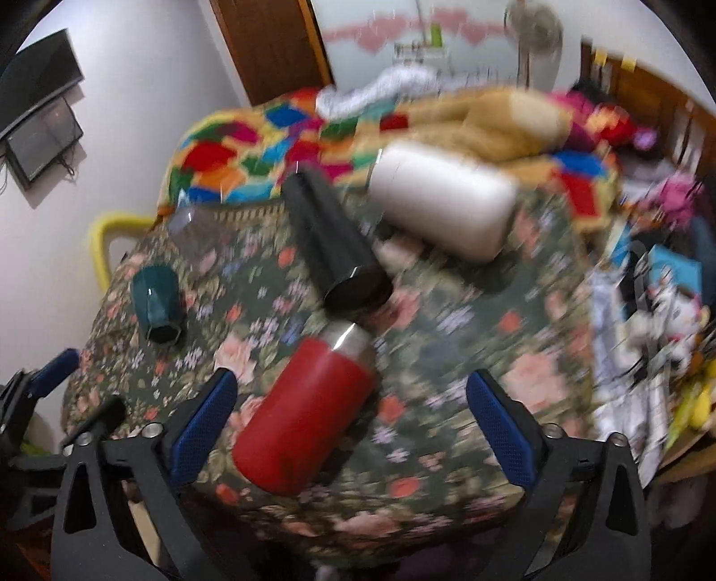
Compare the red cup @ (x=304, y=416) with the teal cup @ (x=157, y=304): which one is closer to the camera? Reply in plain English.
The red cup, it seems.

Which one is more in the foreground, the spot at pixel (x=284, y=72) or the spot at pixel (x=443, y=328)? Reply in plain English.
the spot at pixel (x=443, y=328)

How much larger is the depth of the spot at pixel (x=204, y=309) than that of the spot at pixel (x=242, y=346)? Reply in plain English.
4.2cm, approximately.

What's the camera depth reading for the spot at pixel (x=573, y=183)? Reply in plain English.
Around 36.7cm.

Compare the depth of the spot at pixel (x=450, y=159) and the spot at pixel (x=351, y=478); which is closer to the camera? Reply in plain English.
The closer one is the spot at pixel (x=351, y=478).

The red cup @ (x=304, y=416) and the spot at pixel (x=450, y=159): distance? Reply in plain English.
That's roughly 23.4cm.

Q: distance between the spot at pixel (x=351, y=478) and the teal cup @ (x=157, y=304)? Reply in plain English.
Roughly 26.8cm in a straight line.

